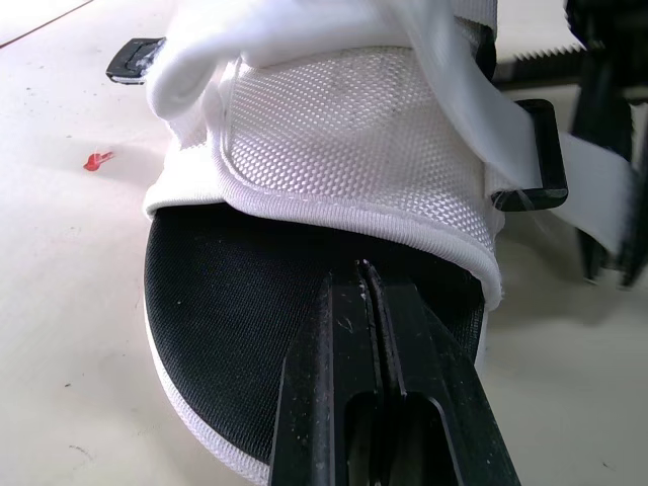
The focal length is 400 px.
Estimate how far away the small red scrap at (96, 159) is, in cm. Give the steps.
Real size ≈ 1.2 cm
Edge pixels: (85, 169), (106, 151)
Apparent size = √((106 − 85)² + (169 − 151)²) = 28 px
Distance = focal length × real size ÷ apparent size = 400 × 1.2 ÷ 28 = 17.1 cm
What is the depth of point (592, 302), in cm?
11.7
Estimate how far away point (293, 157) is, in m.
0.090
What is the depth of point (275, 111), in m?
0.096
